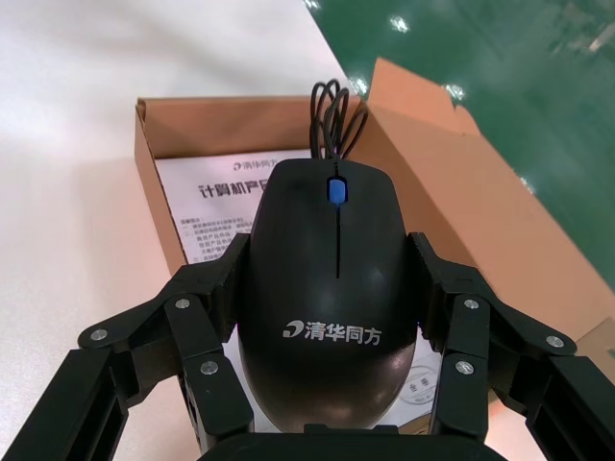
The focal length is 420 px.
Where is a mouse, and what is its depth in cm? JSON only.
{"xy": [331, 289], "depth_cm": 12.5}
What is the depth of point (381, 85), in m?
0.34
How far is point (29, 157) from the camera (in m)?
0.26
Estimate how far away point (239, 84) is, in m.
0.39
